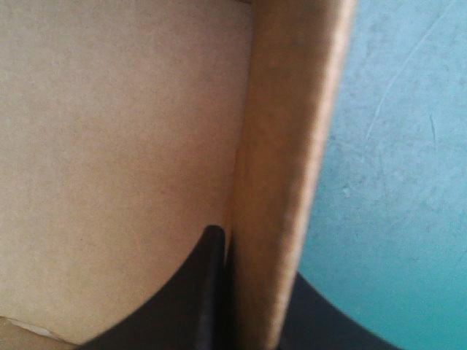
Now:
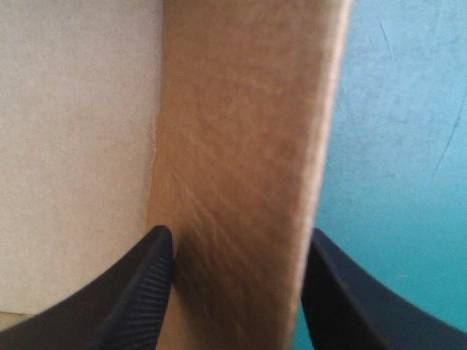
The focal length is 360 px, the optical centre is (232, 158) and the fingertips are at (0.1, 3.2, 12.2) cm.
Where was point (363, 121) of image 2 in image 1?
[396, 203]
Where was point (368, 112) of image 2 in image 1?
[403, 196]
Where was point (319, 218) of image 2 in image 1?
[333, 287]
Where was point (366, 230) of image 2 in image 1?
[377, 307]
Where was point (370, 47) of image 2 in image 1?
[416, 135]
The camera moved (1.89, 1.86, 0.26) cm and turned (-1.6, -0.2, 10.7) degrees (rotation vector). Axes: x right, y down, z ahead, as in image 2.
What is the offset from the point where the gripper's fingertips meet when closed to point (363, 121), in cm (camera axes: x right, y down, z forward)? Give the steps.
Match in image 1: (396, 203)
Lens distortion: small
Corrected for the turn = (396, 203) rotated by (1.6, 0.2, -10.7) degrees = (402, 162)
Shift in y = 162 - 121 = 41 px
Pixels from centre = 162 - 158 = 4 px
Depth = (focal length · move down - pixels from centre · move ahead) / shift = (360 · 1.86 - 4 · 0.26) / 41 = (669.6 - 1.04) / 41 = 668.56 / 41 = 16.3 cm
Right of the camera = (x - centre x) · depth / focal length = (363 - 232) · 16.3 / 360 = 5.9 cm
Down from the camera = (y - centre y) · depth / focal length = (121 - 158) · 16.3 / 360 = -1.7 cm
From the fingertips = (right, down, depth) - fingertips = (5.9, -1.7, 16.3) - (0.1, 3.2, 12.2) = (5.8, -4.9, 4.1) cm
Between the fingers? no
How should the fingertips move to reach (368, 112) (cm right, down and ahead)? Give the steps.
Match in image 1: (403, 196)
Lens distortion: small
Corrected for the turn = (403, 196) rotated by (1.6, 0.2, -10.7) degrees = (407, 153)
Shift in y = 153 - 112 = 41 px
Pixels from centre = 153 - 158 = -5 px
Depth = (focal length · move down - pixels from centre · move ahead) / shift = (360 · 1.86 - (-5) · 0.26) / 41 = (669.6 - (-1.3)) / 41 = 670.9 / 41 = 16.4 cm
Right of the camera = (x - centre x) · depth / focal length = (368 - 232) · 16.4 / 360 = 6.2 cm
Down from the camera = (y - centre y) · depth / focal length = (112 - 158) · 16.4 / 360 = -2.1 cm
From the fingertips = (right, down, depth) - fingertips = (6.2, -2.1, 16.4) - (0.1, 3.2, 12.2) = (6.1, -5.3, 4.2) cm
Between the fingers? no
